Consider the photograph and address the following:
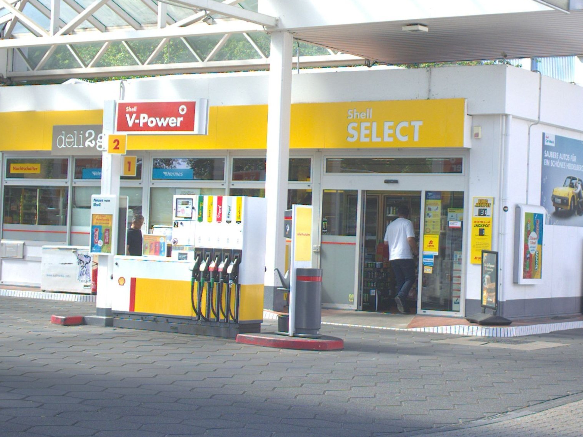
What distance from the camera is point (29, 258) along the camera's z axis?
1101 inches

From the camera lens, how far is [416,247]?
22.9 meters

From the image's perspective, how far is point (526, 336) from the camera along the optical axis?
20478mm

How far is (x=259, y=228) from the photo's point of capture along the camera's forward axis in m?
18.0

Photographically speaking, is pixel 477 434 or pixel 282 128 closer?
pixel 477 434

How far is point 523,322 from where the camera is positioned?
21126mm

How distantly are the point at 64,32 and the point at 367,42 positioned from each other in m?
6.23

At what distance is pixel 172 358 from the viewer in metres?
15.0

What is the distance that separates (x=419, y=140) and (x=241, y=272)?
5555 millimetres

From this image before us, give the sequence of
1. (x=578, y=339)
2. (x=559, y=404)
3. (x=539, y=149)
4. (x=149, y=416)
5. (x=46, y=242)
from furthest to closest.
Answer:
(x=46, y=242), (x=539, y=149), (x=578, y=339), (x=559, y=404), (x=149, y=416)

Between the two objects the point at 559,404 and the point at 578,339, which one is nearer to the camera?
the point at 559,404

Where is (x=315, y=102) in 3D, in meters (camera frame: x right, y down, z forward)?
(0.43, -2.05, 23.58)

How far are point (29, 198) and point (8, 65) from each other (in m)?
4.53

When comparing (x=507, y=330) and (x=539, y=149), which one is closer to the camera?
(x=507, y=330)

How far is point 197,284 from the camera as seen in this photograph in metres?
18.5

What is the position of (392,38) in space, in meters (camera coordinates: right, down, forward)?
(1.79, -3.20, 23.54)

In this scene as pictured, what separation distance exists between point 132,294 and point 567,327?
24.2 feet

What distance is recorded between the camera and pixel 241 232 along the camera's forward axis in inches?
713

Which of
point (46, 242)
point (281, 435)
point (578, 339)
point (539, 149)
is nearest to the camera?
point (281, 435)

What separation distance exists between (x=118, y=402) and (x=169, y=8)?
14451mm

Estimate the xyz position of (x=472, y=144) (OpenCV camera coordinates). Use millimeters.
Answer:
(2978, -1206, 21754)

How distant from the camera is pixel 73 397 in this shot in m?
11.4

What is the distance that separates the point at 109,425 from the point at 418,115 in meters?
13.2
